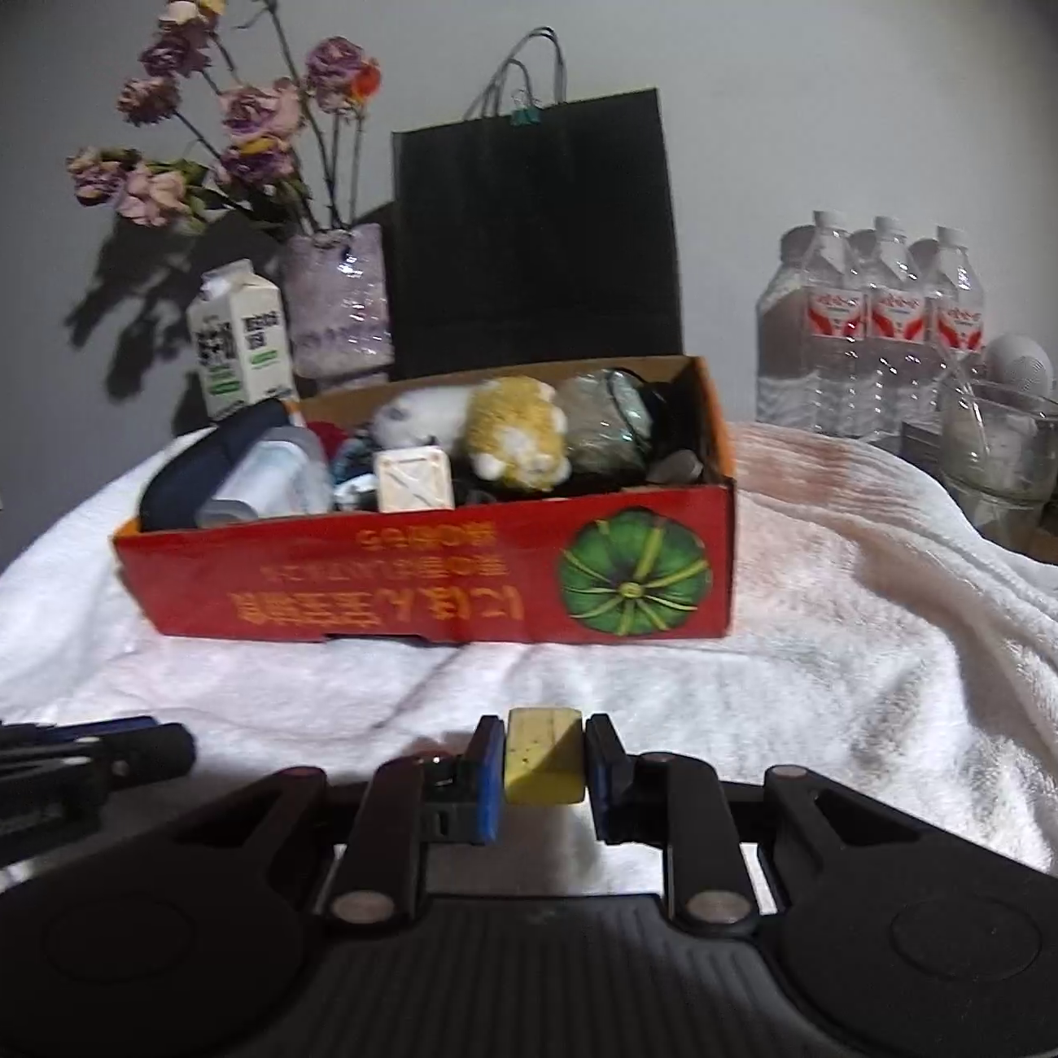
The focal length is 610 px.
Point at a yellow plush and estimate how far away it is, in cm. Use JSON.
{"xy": [518, 431], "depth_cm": 31.8}
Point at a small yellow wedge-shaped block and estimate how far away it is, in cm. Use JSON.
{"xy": [542, 756], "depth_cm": 12.8}
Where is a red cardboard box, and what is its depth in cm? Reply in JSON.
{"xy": [420, 586], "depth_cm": 24.6}
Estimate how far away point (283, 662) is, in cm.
27.4
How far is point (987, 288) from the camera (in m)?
0.42
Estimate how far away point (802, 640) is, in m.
0.23
